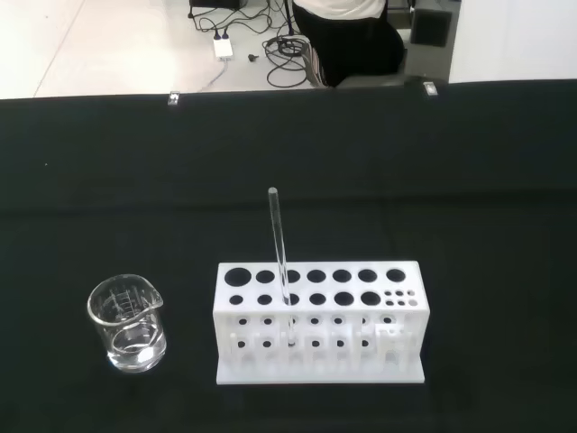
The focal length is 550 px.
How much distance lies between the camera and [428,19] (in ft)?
7.316

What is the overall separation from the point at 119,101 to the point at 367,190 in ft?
1.699

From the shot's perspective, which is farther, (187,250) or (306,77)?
(306,77)

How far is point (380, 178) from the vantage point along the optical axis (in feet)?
2.879

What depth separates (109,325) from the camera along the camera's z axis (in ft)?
1.821

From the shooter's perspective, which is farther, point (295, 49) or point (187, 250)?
point (295, 49)

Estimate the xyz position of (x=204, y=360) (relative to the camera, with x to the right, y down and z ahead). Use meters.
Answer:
(-0.100, 0.165, 0.635)

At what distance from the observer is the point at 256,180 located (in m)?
0.875

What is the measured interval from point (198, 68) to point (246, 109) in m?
1.754

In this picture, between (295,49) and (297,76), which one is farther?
(295,49)

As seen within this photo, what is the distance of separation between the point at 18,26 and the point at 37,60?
45.0 centimetres

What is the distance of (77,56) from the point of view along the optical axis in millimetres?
2736

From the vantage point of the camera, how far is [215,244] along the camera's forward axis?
2.527 feet

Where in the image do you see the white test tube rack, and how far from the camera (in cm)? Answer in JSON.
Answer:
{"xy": [321, 322], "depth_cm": 59.2}

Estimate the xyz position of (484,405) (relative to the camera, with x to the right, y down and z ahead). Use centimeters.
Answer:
(20.6, 20.2, 59.2)

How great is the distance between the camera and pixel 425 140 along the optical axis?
0.954 meters

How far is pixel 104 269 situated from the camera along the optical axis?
737mm

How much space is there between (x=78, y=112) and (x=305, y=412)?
2.357ft

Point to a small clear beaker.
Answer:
(127, 325)

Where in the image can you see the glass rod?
(279, 255)
